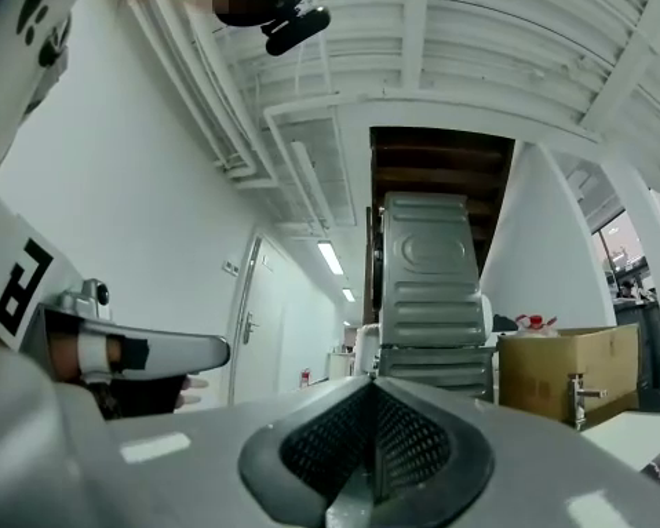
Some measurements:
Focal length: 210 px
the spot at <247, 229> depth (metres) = 2.24
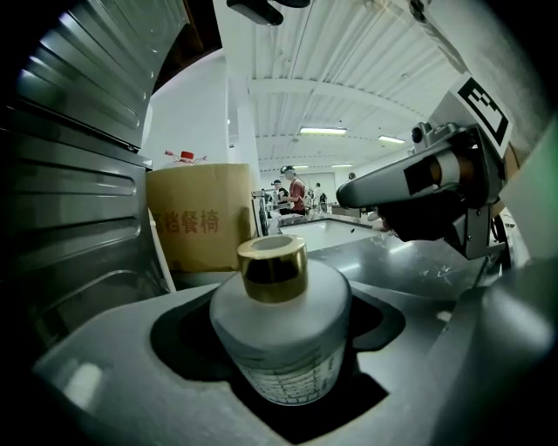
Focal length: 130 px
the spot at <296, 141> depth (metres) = 2.99
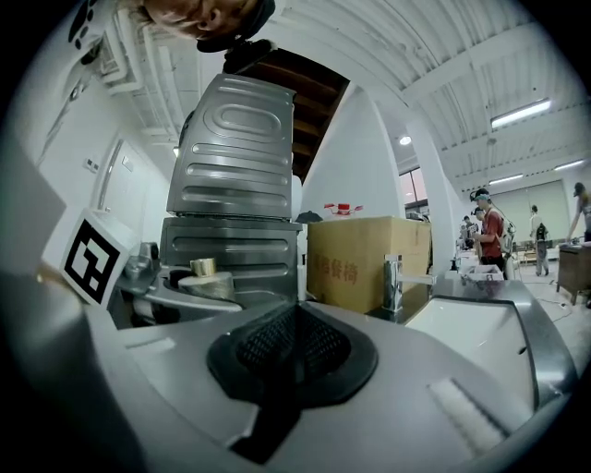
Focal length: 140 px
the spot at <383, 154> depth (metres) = 0.91
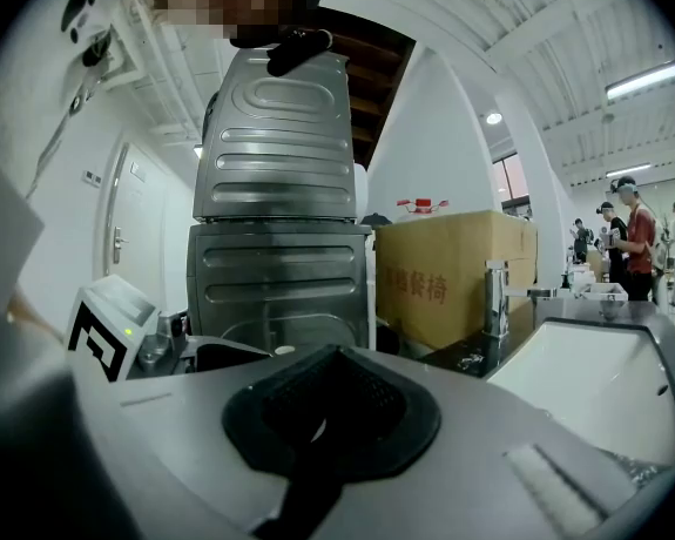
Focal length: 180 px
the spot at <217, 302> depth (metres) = 0.40
